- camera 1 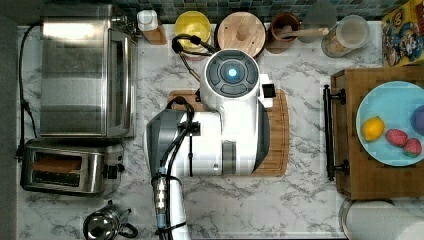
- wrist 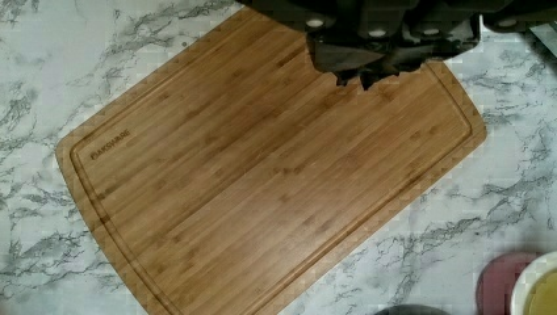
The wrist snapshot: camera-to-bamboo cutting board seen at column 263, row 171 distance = 17.5 inches
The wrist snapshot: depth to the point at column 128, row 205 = 17.4 inches
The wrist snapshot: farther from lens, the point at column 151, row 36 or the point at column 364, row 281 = the point at column 151, row 36
